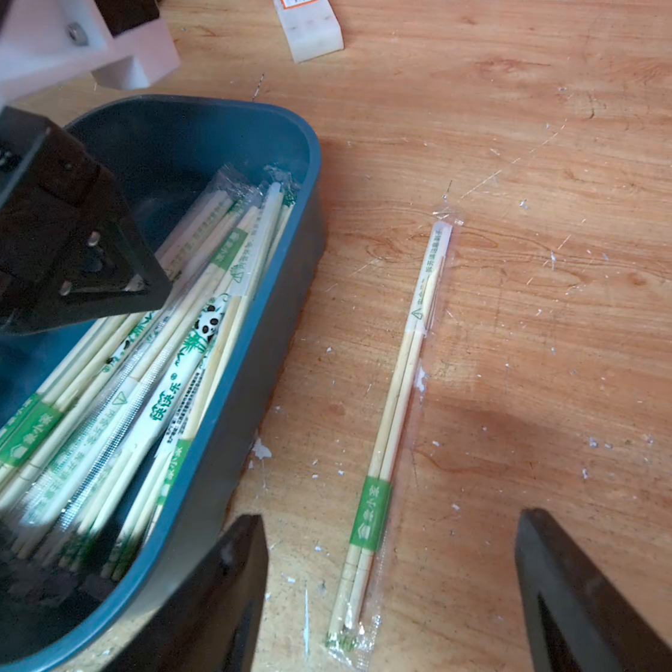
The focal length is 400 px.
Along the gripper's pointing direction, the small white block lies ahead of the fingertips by 38.0 centimeters.
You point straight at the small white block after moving 8.4 centimeters to the left and 14.5 centimeters up.
